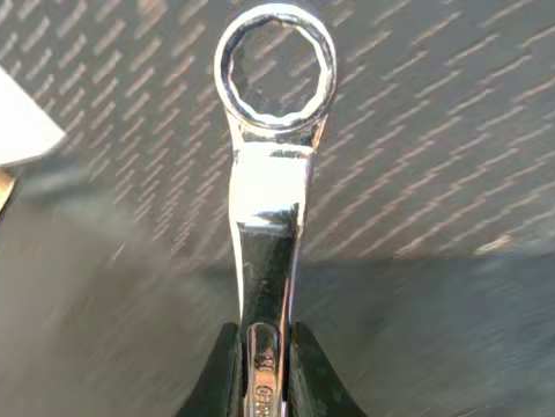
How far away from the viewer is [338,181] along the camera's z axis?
0.758ft

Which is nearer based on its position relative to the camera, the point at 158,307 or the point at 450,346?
the point at 450,346

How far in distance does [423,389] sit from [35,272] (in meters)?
0.437

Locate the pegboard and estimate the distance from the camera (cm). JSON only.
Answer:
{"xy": [472, 138], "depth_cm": 19.2}

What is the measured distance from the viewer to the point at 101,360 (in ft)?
1.097

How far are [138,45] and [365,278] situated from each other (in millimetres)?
220

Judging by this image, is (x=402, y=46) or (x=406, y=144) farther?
(x=406, y=144)

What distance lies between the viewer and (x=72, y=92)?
0.685 feet

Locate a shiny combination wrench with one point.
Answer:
(272, 220)

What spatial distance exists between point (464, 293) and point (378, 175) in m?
0.108

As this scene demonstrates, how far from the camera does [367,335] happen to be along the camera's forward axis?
266 millimetres

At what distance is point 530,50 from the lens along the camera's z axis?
15.5 centimetres

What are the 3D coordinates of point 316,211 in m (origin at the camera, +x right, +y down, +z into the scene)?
(0.026, 0.002, 0.257)

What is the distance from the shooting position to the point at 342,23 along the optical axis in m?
0.157

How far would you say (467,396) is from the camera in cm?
22.6

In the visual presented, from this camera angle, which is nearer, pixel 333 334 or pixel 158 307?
pixel 333 334

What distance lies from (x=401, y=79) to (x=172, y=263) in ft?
0.855

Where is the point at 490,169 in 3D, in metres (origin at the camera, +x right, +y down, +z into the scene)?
(0.114, -0.021, 0.206)

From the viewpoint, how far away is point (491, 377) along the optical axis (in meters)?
0.227
